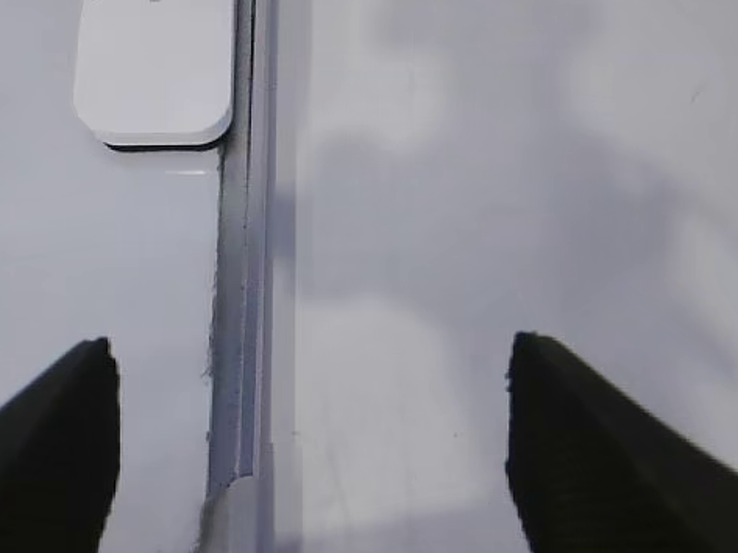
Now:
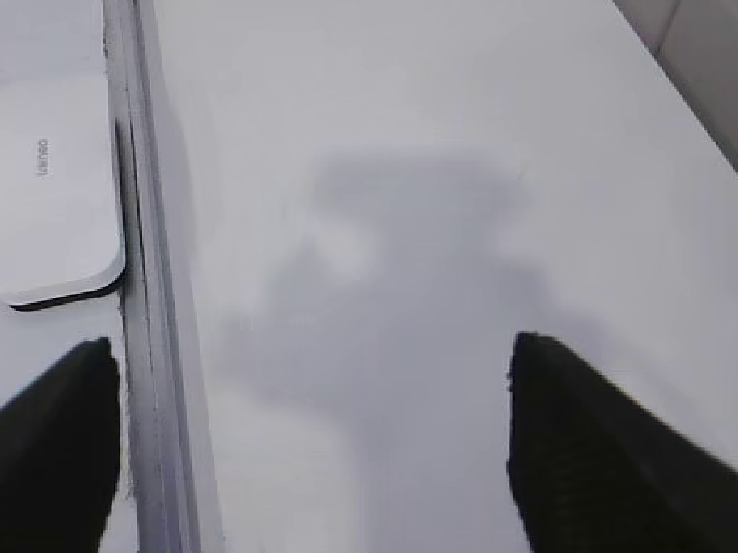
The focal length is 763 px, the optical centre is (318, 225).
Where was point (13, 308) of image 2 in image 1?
[108, 147]
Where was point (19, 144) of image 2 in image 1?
out of view
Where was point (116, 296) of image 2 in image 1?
[216, 154]
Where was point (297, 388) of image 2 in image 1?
[393, 294]
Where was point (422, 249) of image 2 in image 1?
[560, 164]
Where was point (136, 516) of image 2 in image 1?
[210, 396]
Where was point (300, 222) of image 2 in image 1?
[427, 106]
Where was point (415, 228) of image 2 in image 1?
[557, 138]
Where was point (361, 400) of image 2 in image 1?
[460, 322]
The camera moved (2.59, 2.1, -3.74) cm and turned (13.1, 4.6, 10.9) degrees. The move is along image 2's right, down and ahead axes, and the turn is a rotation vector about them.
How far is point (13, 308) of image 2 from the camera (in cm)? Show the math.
Same point in image 1: (108, 147)
Lens distortion: small
Without the rotation = (108, 147) rotated by (-13.1, -4.6, -10.9) degrees = (44, 370)
Parallax in y = 370 - 308 = 62 px
Pixels from centre = 370 - 225 = 145 px
Depth = (focal length · move down - pixels from centre · move ahead) / parallax = (763 · 2.1 - 145 · (-3.74)) / 62 = (1602.3 - (-542.3)) / 62 = 2144.6 / 62 = 34.6 cm
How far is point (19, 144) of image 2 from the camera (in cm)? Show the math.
Same point in image 1: out of view, so can't triangulate
Estimated depth ≈ 36.4 cm
